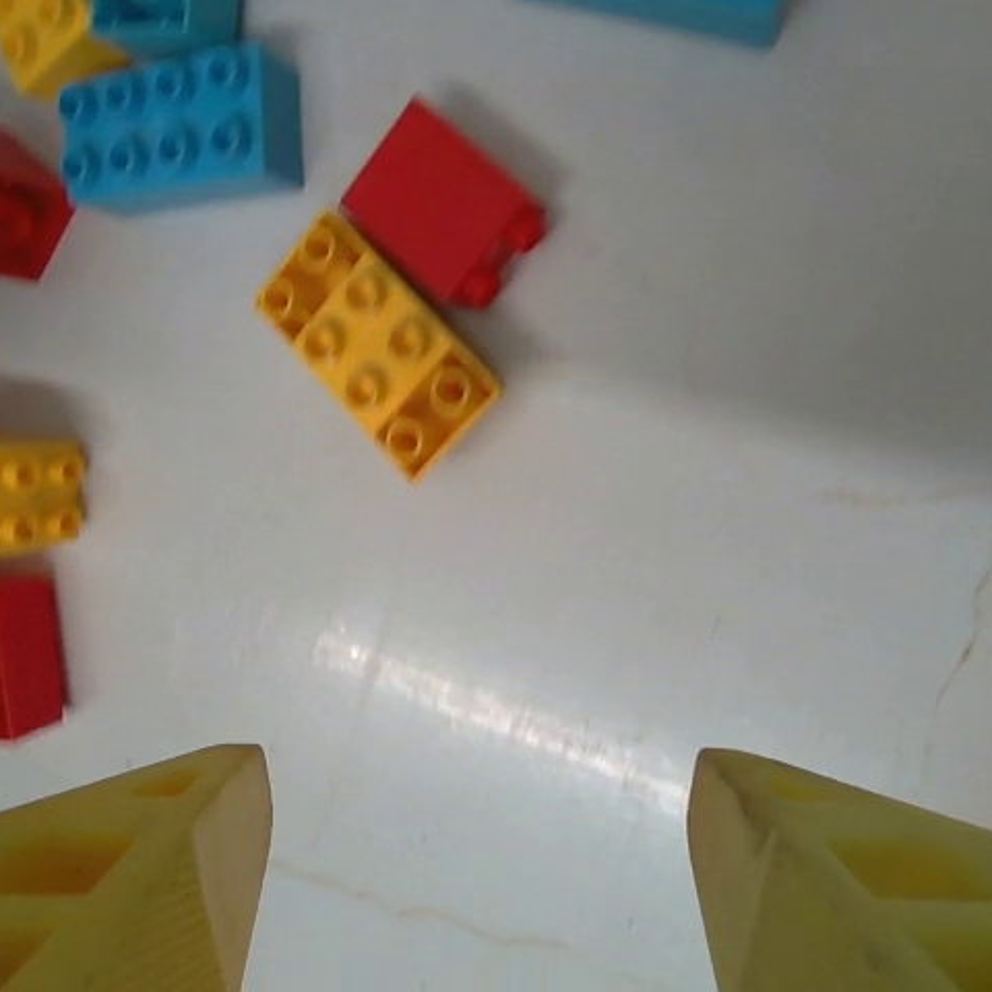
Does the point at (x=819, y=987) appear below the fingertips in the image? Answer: yes
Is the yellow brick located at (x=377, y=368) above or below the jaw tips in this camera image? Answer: above
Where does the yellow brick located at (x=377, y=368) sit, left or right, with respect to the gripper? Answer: left
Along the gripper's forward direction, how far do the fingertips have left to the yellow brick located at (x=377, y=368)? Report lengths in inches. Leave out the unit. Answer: 4.6
